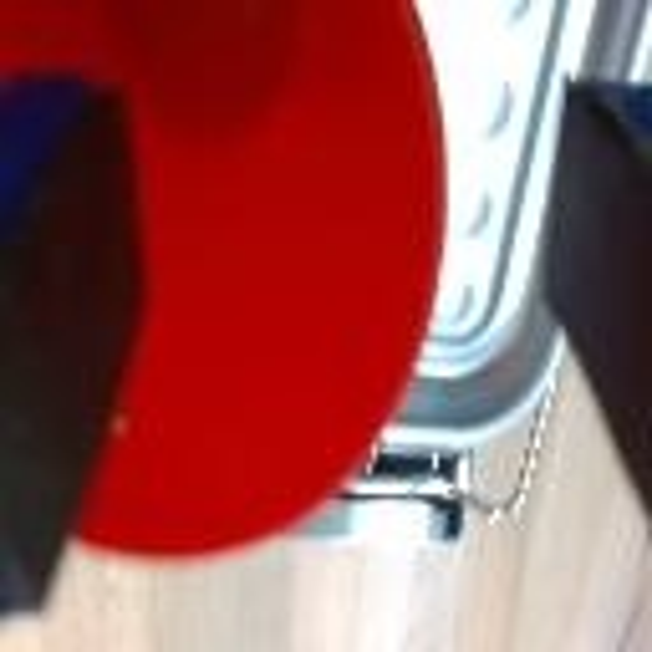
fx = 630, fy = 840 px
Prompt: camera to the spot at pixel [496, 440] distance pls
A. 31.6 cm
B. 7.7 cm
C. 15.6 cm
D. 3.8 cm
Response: A

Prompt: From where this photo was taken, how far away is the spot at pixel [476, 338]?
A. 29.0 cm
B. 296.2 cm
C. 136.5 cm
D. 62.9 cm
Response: A

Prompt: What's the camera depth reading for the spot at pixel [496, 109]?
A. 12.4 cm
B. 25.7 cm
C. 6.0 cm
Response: B

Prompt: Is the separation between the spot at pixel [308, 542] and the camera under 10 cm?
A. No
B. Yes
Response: A

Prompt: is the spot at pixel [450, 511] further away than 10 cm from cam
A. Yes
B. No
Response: A

